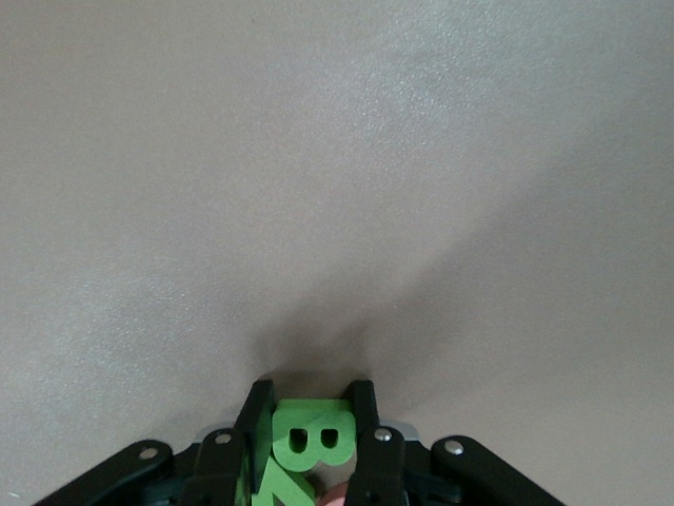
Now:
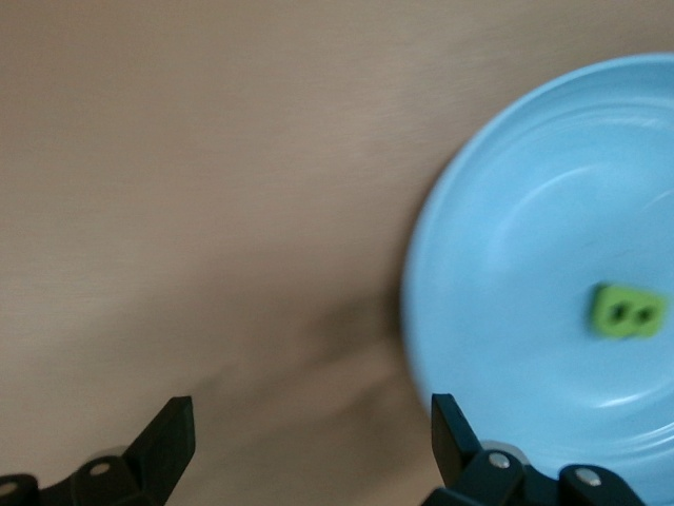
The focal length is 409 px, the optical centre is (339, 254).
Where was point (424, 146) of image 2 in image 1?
out of view
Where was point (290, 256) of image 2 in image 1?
out of view
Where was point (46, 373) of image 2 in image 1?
[583, 77]
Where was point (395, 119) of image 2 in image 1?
out of view
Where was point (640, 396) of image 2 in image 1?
out of view
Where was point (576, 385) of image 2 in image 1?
out of view
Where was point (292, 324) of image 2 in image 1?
out of view
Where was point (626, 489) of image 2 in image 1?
on the gripper
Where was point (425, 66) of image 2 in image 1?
out of view
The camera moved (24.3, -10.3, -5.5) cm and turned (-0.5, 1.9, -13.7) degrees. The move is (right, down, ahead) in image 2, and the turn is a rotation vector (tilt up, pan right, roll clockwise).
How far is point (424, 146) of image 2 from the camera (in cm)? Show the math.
Match in image 1: out of view, so can't triangulate
Depth by eye ≈ 19.0 cm
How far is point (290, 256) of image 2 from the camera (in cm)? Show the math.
Match in image 1: out of view, so can't triangulate
Depth by eye ≈ 19.6 cm
